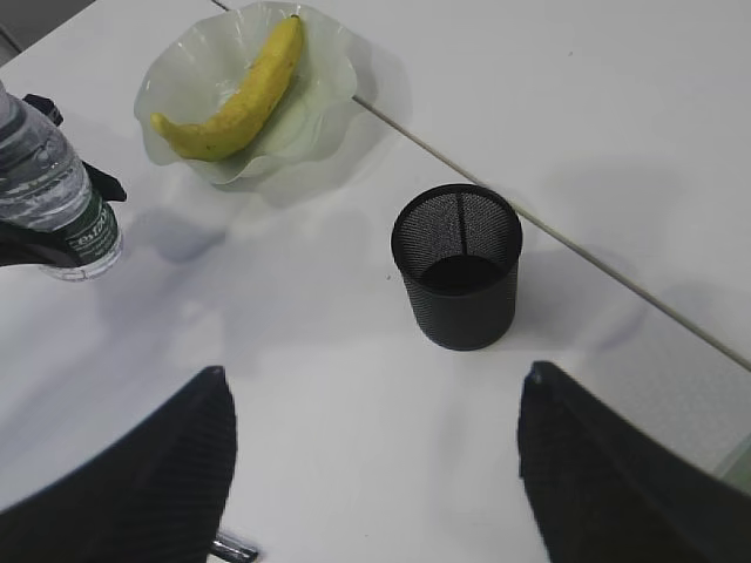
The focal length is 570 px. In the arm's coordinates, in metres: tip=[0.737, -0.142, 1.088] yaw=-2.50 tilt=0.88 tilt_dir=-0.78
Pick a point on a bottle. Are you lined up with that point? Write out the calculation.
Bottle: pixel (53, 194)
Where the gripper would land if lowered vertically: (443, 485)
Error right in the picture ≈ -0.216 m
Error up in the picture ≈ 0.159 m
Picture right, in the arm's axes = (cos(yaw), sin(yaw)) = (cos(-2.50), sin(-2.50)) = (-0.801, -0.598)
Picture up, in the arm's axes = (-sin(yaw), cos(yaw)) = (0.598, -0.801)
Move = error right * picture right + error up * picture up = -0.216 * (-0.801, -0.598) + 0.159 * (0.598, -0.801) = (0.268, 0.002) m
New position = tip + move = (0.737, -0.142) + (0.268, 0.002) = (1.005, -0.140) m
Length of the move = sqrt(0.268^2 + 0.002^2) = 0.268 m
Lined up (within 0.02 m)? 0.268 >= 0.02, so no
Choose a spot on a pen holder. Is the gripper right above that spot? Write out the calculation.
Pen holder: pixel (458, 264)
Where the gripper would land if lowered vertically: (443, 485)
Error right in the picture ≈ 0.023 m
Error up in the picture ≈ 0.164 m
Picture right, in the arm's axes = (cos(yaw), sin(yaw)) = (cos(-2.50), sin(-2.50)) = (-0.801, -0.598)
Picture up, in the arm's axes = (-sin(yaw), cos(yaw)) = (0.598, -0.801)
Move = error right * picture right + error up * picture up = 0.023 * (-0.801, -0.598) + 0.164 * (0.598, -0.801) = (0.080, -0.145) m
New position = tip + move = (0.737, -0.142) + (0.080, -0.145) = (0.817, -0.287) m
Length of the move = sqrt(0.080^2 + (-0.145)^2) = 0.166 m
Lined up (within 0.02 m)? 0.166 >= 0.02, so no
